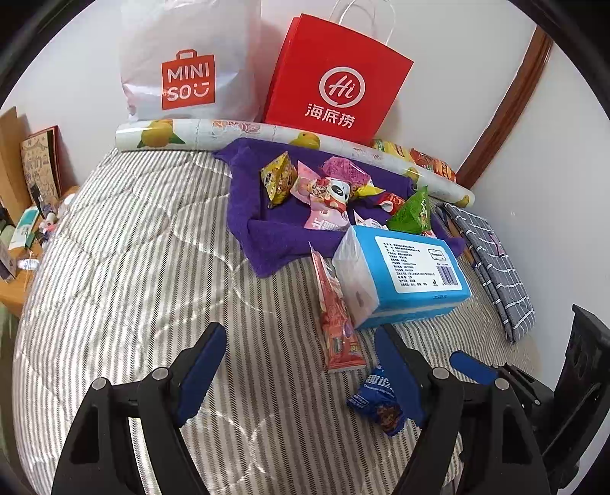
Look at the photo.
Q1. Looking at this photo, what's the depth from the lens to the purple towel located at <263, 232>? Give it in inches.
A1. ~8.4 inches

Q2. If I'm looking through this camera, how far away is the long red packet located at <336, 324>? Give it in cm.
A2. ~20.0 centimetres

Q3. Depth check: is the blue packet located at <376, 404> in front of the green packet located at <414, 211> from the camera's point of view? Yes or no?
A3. yes

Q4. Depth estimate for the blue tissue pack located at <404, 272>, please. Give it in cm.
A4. ~20.3 centimetres

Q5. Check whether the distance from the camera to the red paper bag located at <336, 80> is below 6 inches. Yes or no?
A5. no

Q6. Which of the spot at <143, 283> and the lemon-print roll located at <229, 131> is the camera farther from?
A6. the lemon-print roll located at <229, 131>

